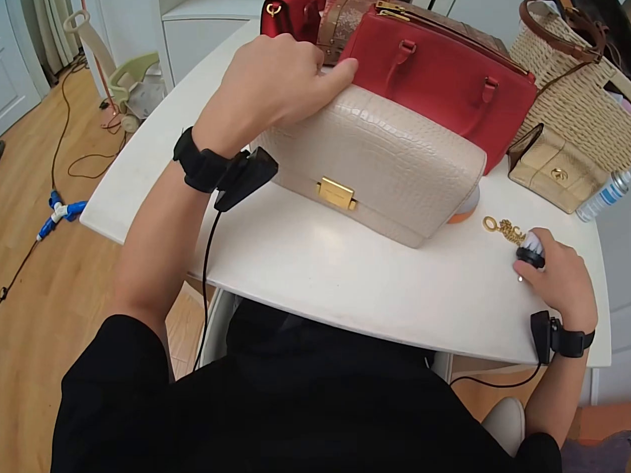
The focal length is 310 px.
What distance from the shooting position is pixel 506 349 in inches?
12.89

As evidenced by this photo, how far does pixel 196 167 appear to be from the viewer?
236 mm

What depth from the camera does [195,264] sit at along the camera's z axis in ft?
1.081

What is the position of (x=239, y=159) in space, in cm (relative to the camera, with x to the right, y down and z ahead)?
(-7.1, -7.1, 27.3)

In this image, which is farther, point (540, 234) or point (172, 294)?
point (540, 234)

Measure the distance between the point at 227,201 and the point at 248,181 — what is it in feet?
0.101

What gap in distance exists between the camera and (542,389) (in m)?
0.298

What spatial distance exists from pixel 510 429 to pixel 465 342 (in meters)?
0.160

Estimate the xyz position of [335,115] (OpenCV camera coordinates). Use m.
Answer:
(0.016, -0.110, 0.264)

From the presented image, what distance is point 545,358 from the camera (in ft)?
0.977

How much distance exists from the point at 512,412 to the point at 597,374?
40.42 inches

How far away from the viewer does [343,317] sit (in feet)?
1.090

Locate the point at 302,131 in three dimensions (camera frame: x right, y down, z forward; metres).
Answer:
(-0.015, -0.106, 0.299)

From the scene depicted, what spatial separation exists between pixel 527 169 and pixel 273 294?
476 mm

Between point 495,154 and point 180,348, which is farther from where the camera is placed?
point 180,348

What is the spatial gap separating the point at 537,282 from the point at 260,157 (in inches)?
14.46

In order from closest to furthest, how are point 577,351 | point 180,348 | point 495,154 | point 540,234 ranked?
point 577,351 → point 540,234 → point 495,154 → point 180,348

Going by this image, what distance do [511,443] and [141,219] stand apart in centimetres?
51.7

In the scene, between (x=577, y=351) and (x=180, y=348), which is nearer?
(x=577, y=351)

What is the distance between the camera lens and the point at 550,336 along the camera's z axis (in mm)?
290

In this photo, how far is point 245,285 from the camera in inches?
13.33

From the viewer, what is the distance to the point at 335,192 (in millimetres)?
344

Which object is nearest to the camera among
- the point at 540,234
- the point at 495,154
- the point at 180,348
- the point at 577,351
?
the point at 577,351
